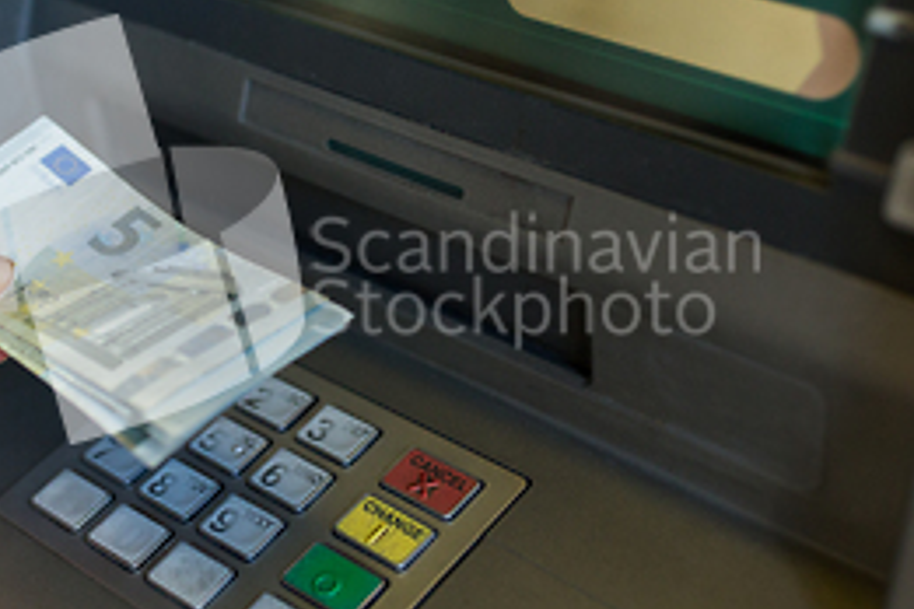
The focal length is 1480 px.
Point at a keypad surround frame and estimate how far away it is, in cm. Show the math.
Position in the image: (288, 544)
Opposite edges: (1, 516), (506, 509)
Size in the image = √((506 - 1)² + (516 - 509)²) = 505 px
Actual size ≈ 13.6 cm
Depth = focal length · actual size / size in the image = 1480 · 13.6 / 505 = 39.9 cm
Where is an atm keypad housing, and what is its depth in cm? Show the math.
Position in the image: (274, 530)
Opposite edges: (15, 523), (506, 509)
Size in the image = √((506 - 15)² + (523 - 509)²) = 491 px
Actual size ≈ 13.7 cm
Depth = focal length · actual size / size in the image = 1480 · 13.7 / 491 = 41.3 cm
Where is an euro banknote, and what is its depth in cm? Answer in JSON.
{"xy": [117, 292], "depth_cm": 47.8}
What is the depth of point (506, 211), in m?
0.439
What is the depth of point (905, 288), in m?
0.368
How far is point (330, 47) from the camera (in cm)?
46.6
